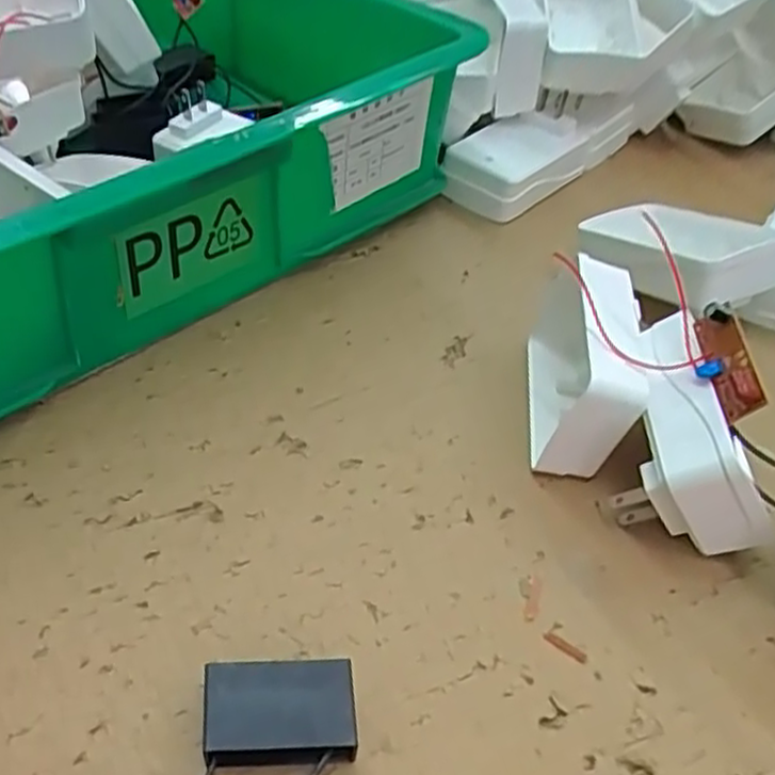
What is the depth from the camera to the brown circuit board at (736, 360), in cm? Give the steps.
Opposite edges: (711, 314), (749, 415)
Real size across the line of sight: about 3.9 cm
Apparent size = sqrt((749 - 711)^2 + (415 - 314)^2) = 108 px
Focal length: about 750 px
Depth = focal length * real size / apparent size = 750 * 3.9 / 108 = 27.1 cm
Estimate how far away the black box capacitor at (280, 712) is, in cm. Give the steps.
Opposite edges: (203, 712), (355, 712)
Real size across the line of sight: about 4.9 cm
Apparent size = 355 - 203 = 152 px
Depth = focal length * real size / apparent size = 750 * 4.9 / 152 = 24.2 cm
